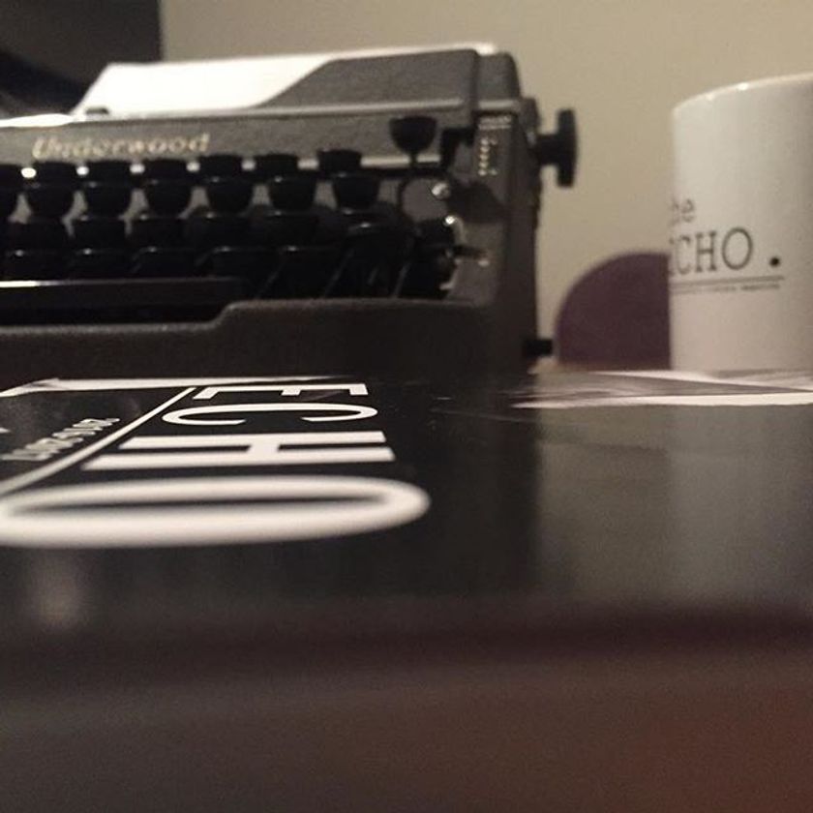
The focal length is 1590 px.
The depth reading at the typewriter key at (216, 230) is 36.4 cm.
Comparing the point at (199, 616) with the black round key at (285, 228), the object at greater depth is the black round key at (285, 228).
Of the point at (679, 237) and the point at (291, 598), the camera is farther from the point at (679, 237).
